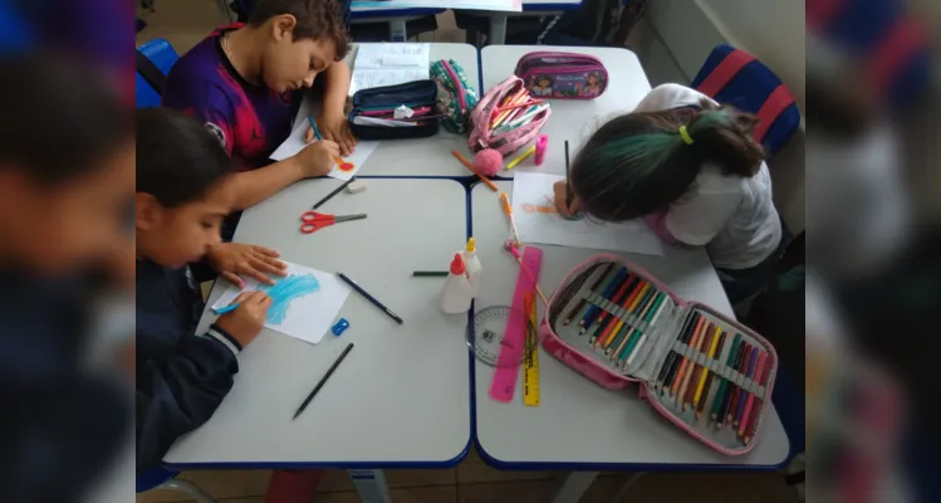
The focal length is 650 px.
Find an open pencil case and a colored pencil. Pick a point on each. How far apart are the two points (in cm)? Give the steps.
Open pencil case: pixel (662, 350), depth ≈ 114.6 cm
Colored pencil: pixel (758, 403), depth ≈ 110.1 cm
Gap in the image plane ≈ 17.0 cm
Depth gap = 114.6 − 110.1 = 4.5 cm
Total distance = √(gap in the image plane² + depth gap²) = √(17.0² + 4.5²) = 17.6 cm
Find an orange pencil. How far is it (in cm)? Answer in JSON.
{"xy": [685, 359], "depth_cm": 113.6}
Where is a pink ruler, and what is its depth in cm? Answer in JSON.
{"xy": [515, 328], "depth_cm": 121.6}
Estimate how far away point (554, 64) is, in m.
1.757
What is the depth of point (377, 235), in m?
1.367
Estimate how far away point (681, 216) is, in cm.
132.6
